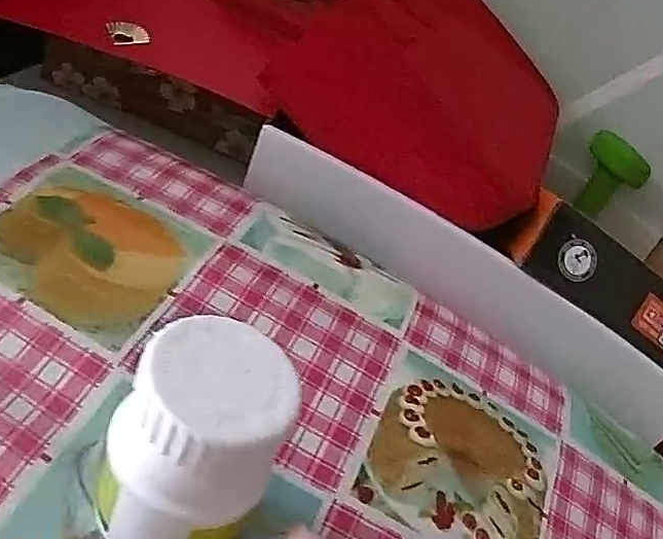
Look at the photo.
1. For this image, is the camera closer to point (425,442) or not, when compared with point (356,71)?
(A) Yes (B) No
(A)
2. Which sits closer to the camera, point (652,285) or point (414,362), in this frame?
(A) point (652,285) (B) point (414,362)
(B)
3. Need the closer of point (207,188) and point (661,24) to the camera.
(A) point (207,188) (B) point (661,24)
(A)
